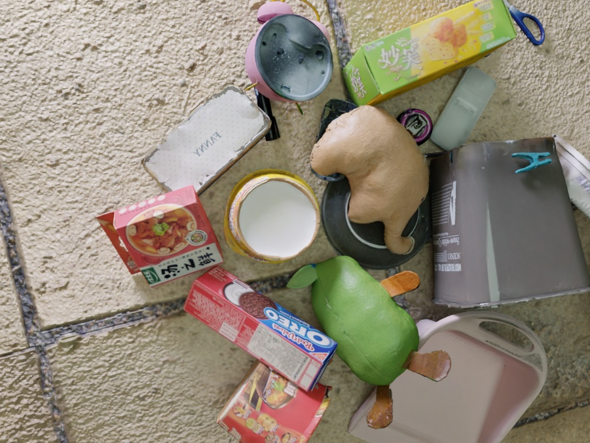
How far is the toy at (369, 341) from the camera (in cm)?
83.3
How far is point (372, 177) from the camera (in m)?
0.806
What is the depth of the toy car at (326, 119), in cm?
87.5
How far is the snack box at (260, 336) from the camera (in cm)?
80.7
